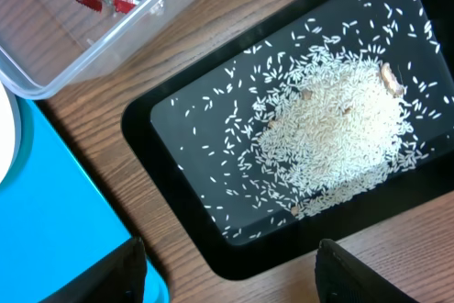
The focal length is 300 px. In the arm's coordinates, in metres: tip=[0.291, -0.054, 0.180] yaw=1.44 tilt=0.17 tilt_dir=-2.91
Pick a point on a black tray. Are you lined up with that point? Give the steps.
Black tray: at (238, 258)
Spot straight below the gripper: (242, 129)
Error right in the picture ≈ -0.001 m
Error up in the picture ≈ -0.129 m
Picture right, in the arm's axes = (cos(yaw), sin(yaw)) = (cos(1.44), sin(1.44)) = (0.130, 0.991)
Picture up, in the arm's axes = (-sin(yaw), cos(yaw)) = (-0.991, 0.130)
Move = error right × picture right + error up × picture up = -0.001 × (0.130, 0.991) + (-0.129) × (-0.991, 0.130) = (0.128, -0.018) m
New position = tip + move = (0.291, -0.054) + (0.128, -0.018) = (0.419, -0.072) m
Distance to move = √(0.128² + (-0.018)²) = 0.129 m
Lined up (within 0.02 m)? 0.129 ≥ 0.02, so no
